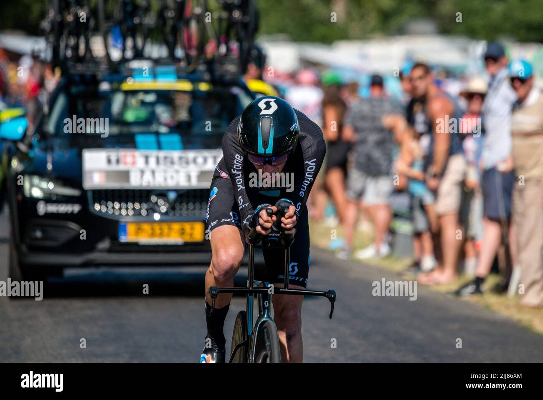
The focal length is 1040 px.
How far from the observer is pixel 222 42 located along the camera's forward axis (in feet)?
40.1

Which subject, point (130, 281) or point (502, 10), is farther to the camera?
point (502, 10)

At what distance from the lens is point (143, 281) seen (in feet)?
35.3

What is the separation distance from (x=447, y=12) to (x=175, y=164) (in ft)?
181

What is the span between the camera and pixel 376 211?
12.9 metres

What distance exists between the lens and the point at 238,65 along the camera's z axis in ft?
37.5

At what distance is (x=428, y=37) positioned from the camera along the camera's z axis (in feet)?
116

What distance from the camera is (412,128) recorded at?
38.3ft

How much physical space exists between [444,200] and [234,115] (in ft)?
8.15

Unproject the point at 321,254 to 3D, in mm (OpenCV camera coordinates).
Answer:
(631, 687, 13172)

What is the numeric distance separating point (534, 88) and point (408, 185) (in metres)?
2.68

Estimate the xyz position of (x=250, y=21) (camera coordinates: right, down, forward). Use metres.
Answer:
(-0.25, -2.11, 12.29)

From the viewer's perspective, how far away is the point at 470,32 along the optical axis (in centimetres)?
5122

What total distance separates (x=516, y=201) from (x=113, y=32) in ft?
18.2

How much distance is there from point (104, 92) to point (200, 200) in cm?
179

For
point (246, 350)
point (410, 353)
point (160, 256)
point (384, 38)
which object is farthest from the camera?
point (384, 38)

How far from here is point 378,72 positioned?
96.4 feet

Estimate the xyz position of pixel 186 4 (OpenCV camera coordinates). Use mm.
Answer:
(-999, -2293, 12242)

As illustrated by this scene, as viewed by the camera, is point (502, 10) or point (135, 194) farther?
point (502, 10)

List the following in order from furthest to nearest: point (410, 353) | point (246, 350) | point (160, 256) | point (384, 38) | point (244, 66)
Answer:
point (384, 38) → point (244, 66) → point (160, 256) → point (410, 353) → point (246, 350)

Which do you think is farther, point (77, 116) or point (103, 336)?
point (77, 116)

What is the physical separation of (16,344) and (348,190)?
21.0 ft

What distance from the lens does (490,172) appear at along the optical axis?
33.4 feet
